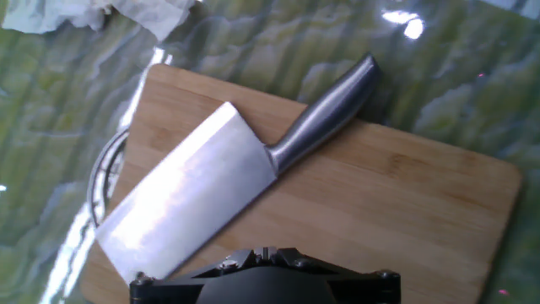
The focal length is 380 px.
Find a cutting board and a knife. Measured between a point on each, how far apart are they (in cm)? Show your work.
Cutting board: pixel (392, 202), depth ≈ 31.9 cm
Knife: pixel (218, 170), depth ≈ 34.1 cm
Gap in the image plane ≈ 15.1 cm
Depth gap = 34.1 - 31.9 = 2.2 cm
Distance = sqrt(gap in the image plane^2 + depth gap^2) = sqrt(15.1^2 + 2.2^2) = 15.3 cm
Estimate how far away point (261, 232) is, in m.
0.338
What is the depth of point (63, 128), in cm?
39.6
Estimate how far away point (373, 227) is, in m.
0.321
